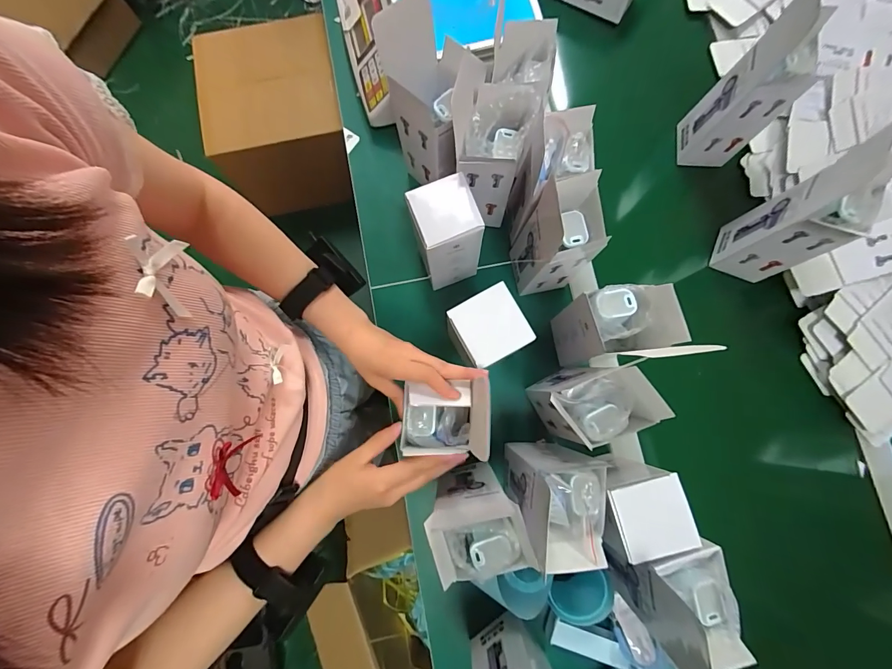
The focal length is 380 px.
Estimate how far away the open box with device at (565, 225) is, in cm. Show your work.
Opposite edges: (560, 178), (559, 288)
Real size ≈ 13.6 cm
Size in the image = √((560 − 559)² + (288 − 178)²) = 110 px
Distance from the camera = focal length × real size ÷ size in the image = 380 × 13.6 ÷ 110 = 47.0 cm
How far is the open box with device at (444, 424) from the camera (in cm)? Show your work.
Opposite edges: (402, 420), (490, 420)
Real size ≈ 9.3 cm
Size in the image = 490 − 402 = 88 px
Distance from the camera = focal length × real size ÷ size in the image = 380 × 9.3 ÷ 88 = 40.2 cm
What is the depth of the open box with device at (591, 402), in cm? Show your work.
Opposite edges: (542, 422), (648, 380)
Real size ≈ 14.0 cm
Size in the image = √((648 − 542)² + (422 − 380)²) = 114 px
Distance from the camera = focal length × real size ÷ size in the image = 380 × 14.0 ÷ 114 = 46.7 cm
